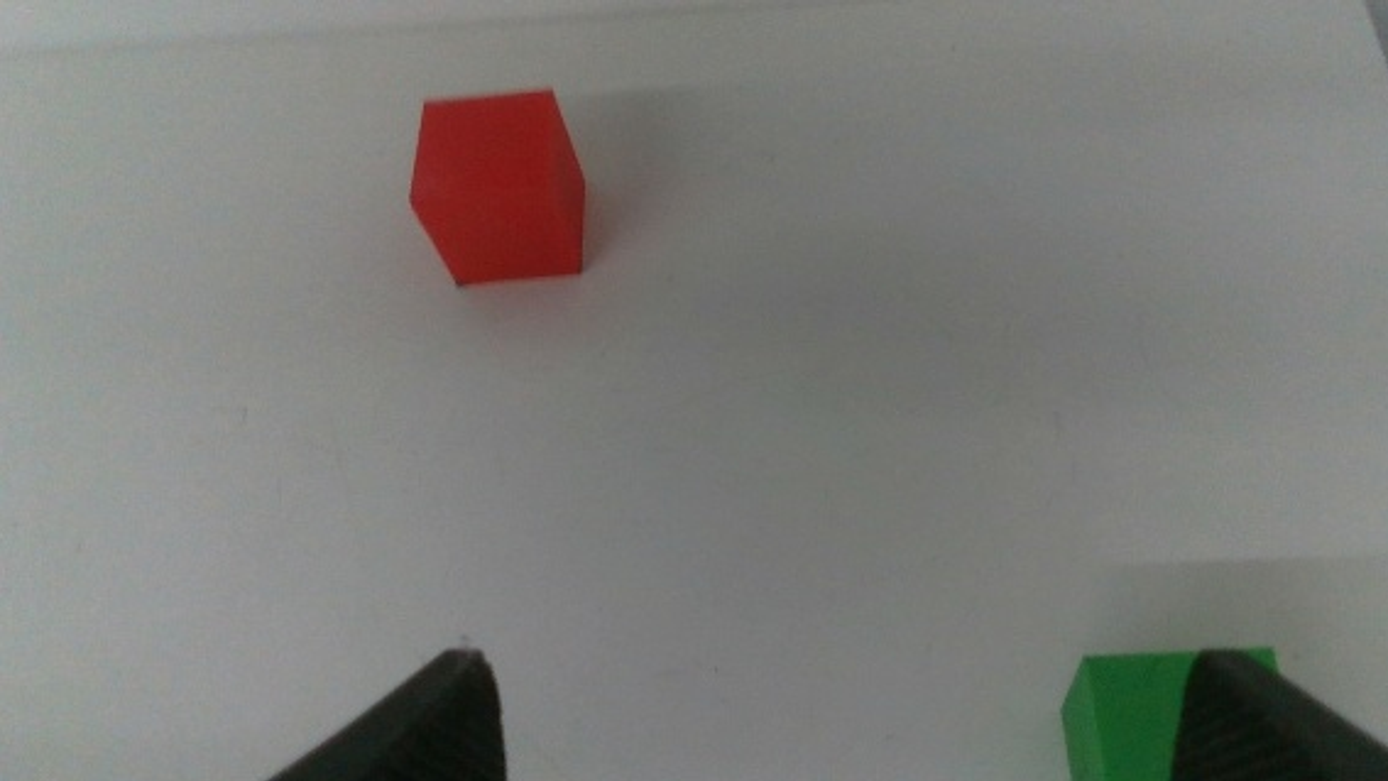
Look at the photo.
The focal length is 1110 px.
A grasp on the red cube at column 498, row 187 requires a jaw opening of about 3 inches.
